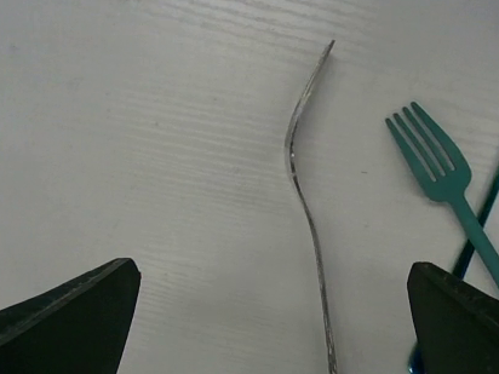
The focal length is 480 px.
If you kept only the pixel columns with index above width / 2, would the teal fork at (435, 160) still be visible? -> Yes.
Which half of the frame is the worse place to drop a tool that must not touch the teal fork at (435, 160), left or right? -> Right.
